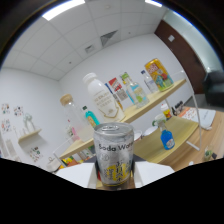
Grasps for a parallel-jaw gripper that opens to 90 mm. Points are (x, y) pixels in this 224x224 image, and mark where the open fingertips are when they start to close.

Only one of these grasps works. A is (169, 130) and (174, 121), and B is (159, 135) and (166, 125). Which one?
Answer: B

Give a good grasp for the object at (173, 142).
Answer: [[156, 132], [171, 128]]

